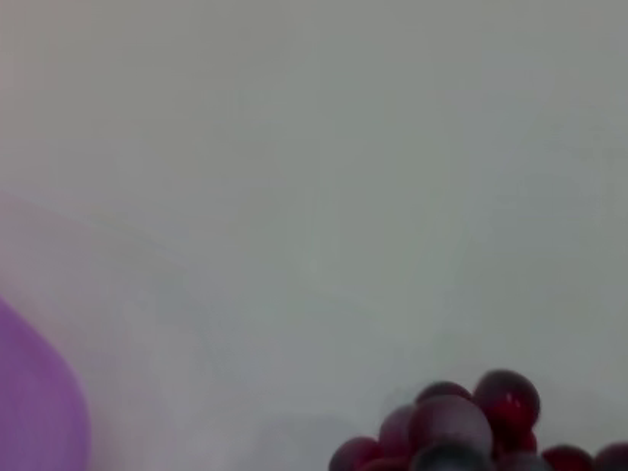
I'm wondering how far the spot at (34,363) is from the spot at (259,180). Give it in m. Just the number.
0.106
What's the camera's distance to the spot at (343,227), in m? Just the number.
0.303
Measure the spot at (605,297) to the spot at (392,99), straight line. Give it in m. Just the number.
0.101
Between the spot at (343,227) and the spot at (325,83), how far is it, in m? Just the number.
0.062
